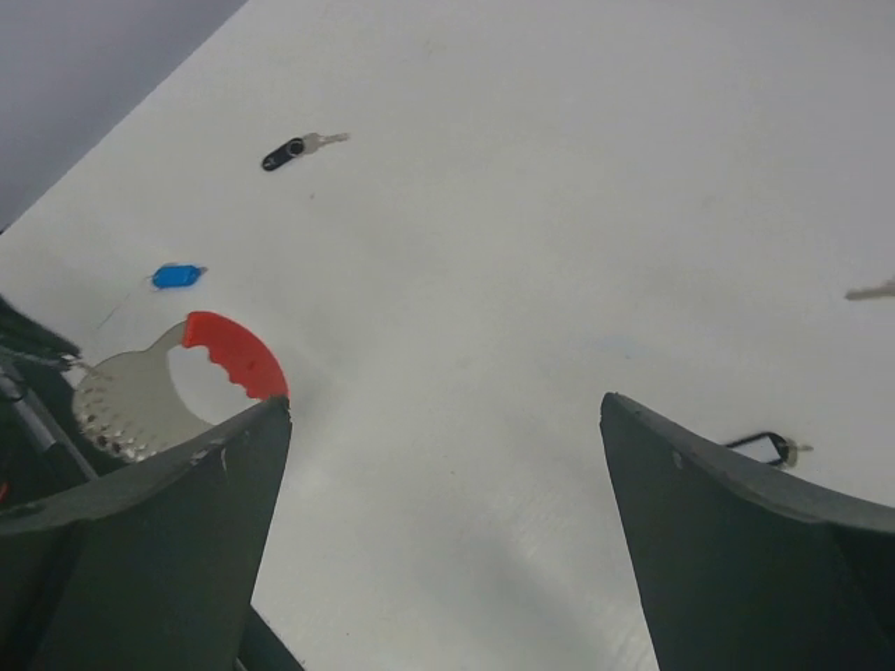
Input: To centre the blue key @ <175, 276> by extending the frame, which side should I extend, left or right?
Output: left
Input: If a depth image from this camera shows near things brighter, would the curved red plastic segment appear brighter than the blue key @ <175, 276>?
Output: yes
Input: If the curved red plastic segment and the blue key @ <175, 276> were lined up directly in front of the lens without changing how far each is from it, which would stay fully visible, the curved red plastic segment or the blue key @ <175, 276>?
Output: the curved red plastic segment
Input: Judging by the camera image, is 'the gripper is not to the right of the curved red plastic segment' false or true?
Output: false
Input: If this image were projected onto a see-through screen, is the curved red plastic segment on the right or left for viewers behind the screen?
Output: right
